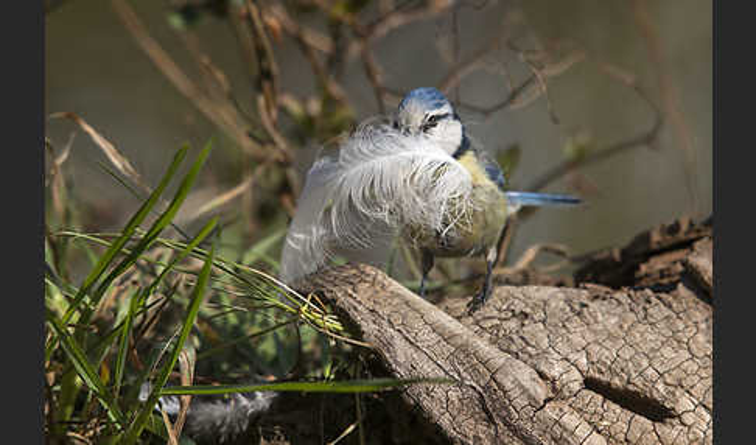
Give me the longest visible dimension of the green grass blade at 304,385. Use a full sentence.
Measured end to end, the green grass blade at 304,385 is approximately 0.135 m.
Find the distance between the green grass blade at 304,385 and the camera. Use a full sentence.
Seen from the camera, the green grass blade at 304,385 lies at a depth of 0.530 m.
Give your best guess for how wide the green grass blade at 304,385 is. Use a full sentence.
Measured across, the green grass blade at 304,385 comes to 0.004 m.
